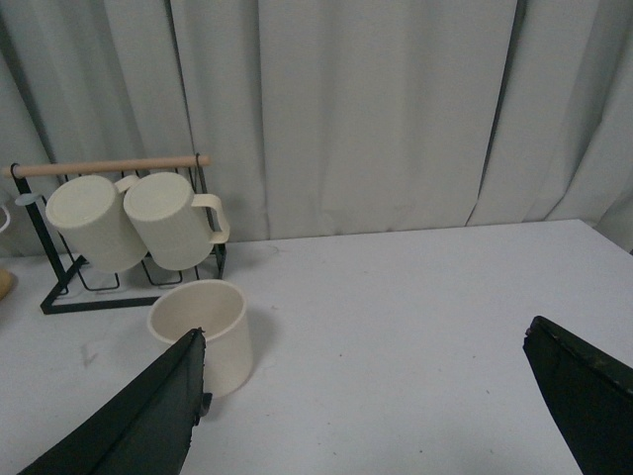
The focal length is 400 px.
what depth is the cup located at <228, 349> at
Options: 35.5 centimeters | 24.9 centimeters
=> 35.5 centimeters
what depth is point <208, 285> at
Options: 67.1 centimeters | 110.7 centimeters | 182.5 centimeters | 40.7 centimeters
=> 40.7 centimeters
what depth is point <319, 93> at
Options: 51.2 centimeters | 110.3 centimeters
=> 51.2 centimeters
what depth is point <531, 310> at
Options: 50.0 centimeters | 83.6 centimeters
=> 50.0 centimeters
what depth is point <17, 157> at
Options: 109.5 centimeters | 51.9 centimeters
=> 51.9 centimeters
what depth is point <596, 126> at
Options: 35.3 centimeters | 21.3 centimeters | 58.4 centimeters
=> 58.4 centimeters
